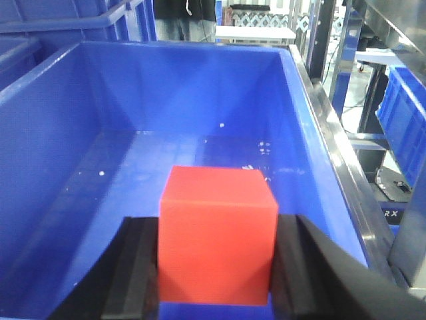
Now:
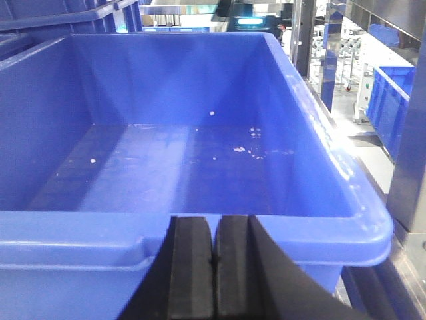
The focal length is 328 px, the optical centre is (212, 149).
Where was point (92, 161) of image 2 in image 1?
[101, 173]
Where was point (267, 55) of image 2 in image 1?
[282, 81]
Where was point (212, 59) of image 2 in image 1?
[225, 73]
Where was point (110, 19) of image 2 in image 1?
[122, 21]
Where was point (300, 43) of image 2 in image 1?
[316, 42]
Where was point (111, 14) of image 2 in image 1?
[123, 16]
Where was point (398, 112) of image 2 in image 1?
[411, 121]
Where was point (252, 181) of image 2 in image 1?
hidden
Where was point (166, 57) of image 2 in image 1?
[178, 69]
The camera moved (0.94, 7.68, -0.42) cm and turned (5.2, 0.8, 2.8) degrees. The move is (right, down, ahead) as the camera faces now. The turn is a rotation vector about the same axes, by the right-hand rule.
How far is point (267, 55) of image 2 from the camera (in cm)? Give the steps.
In image 1: (282, 81)
Lens distortion: small
With the camera's turn undone = (282, 81) rotated by (-5.2, -0.8, -2.8) degrees = (274, 109)
Parallax in y = 109 - 55 = 54 px
Pixels from centre = 109 - 149 = -40 px
Depth = (focal length · move down - pixels from centre · move ahead) / parallax = (328 · 7.68 - (-40) · (-0.42)) / 54 = (2519.04 - 16.8) / 54 = 2502.24 / 54 = 46.3 cm
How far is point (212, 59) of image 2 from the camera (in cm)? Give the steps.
In image 1: (225, 73)
Lens distortion: small
With the camera's turn undone = (225, 73) rotated by (-5.2, -0.8, -2.8) degrees = (217, 103)
Parallax in y = 103 - 59 = 44 px
Pixels from centre = 103 - 149 = -46 px
Depth = (focal length · move down - pixels from centre · move ahead) / parallax = (328 · 7.68 - (-46) · (-0.42)) / 44 = (2519.04 - 19.32) / 44 = 2499.72 / 44 = 56.8 cm
